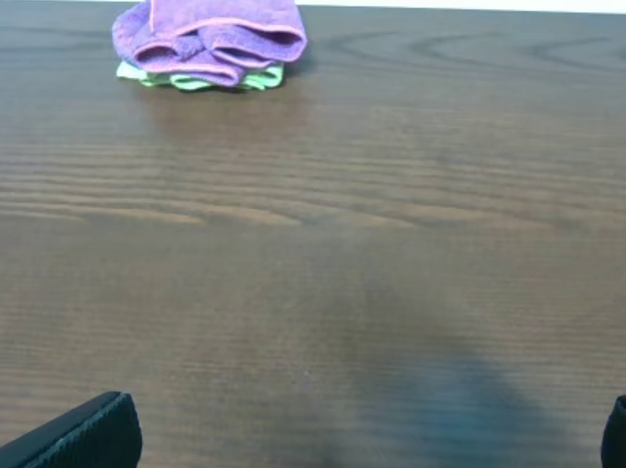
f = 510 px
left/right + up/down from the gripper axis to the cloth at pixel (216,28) It's 11.9 cm to the left and 4.8 cm up in the gripper's frame.
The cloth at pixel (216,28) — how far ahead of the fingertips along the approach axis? 35.6 cm or so.
